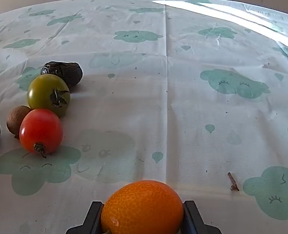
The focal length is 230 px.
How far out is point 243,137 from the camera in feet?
0.531

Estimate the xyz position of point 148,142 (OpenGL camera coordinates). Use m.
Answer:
(0.003, -0.018, -0.160)

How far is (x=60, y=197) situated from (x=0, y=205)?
1.76 inches

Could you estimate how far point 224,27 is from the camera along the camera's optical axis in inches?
13.23

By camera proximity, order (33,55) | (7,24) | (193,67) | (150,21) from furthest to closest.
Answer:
(7,24), (150,21), (33,55), (193,67)

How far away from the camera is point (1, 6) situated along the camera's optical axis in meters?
0.810

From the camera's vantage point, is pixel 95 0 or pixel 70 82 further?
pixel 95 0

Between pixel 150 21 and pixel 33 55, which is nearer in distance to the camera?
pixel 33 55

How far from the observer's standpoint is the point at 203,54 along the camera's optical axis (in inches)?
10.22

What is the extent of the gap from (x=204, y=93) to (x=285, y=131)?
0.079 metres

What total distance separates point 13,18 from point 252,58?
0.516 m

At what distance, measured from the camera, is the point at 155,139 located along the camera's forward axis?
16.2 cm

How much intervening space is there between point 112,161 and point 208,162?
6.4cm

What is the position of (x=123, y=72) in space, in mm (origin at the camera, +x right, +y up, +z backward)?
(-20, 46, -230)

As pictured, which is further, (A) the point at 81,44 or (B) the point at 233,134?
(A) the point at 81,44

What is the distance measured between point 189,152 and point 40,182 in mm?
103

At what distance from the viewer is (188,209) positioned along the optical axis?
0.102 meters

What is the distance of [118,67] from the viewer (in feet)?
0.775

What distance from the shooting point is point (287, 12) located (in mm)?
750

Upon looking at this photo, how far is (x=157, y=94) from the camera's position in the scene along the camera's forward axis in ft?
0.656

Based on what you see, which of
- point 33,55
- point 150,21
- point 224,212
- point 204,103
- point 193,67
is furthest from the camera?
point 150,21

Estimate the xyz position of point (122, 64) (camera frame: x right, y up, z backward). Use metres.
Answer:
(-0.022, 0.056, -0.240)

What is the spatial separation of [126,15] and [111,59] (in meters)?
0.168
